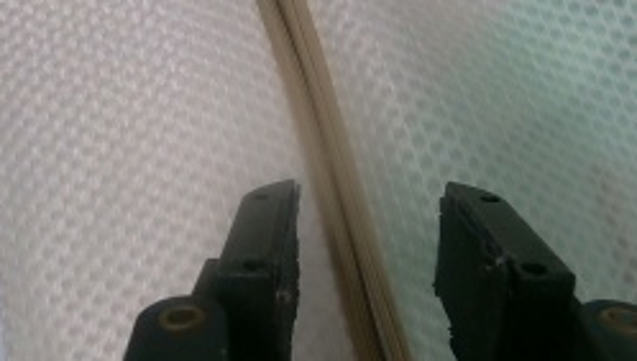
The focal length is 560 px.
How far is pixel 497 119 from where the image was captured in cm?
14.4

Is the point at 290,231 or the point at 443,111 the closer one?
the point at 290,231

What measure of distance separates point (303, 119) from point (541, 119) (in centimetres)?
6.1

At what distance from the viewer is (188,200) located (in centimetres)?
13.6

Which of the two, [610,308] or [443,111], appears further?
[443,111]

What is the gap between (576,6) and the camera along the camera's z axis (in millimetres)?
153

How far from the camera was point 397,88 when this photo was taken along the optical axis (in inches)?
5.58

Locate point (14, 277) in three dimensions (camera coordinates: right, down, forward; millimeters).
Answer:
(-73, 23, 130)

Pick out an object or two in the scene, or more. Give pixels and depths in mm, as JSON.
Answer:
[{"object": "zipper", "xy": [336, 193], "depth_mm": 136}]

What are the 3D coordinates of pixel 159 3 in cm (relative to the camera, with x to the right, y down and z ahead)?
(-4.2, -4.6, 14.7)

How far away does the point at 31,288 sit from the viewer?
0.424ft

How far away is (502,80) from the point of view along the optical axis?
0.148 metres

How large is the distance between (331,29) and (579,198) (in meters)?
0.076

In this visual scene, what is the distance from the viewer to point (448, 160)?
0.434 ft

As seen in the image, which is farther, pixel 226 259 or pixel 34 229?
pixel 34 229

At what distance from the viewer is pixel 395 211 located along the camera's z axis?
0.133 meters
